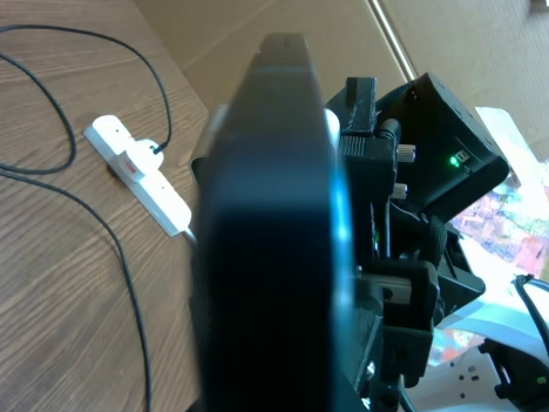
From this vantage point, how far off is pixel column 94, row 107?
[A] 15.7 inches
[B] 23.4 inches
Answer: [B]
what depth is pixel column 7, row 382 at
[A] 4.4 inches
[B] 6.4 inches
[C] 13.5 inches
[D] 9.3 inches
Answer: [C]
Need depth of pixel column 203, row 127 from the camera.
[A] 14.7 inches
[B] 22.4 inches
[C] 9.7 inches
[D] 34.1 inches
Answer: [D]
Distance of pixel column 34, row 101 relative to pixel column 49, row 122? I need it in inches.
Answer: 1.3 inches
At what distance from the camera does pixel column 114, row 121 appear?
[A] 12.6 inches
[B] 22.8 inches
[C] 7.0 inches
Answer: [B]
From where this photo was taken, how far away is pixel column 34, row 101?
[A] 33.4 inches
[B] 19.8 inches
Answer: [B]
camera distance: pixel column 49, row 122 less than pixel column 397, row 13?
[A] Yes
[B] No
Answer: [A]
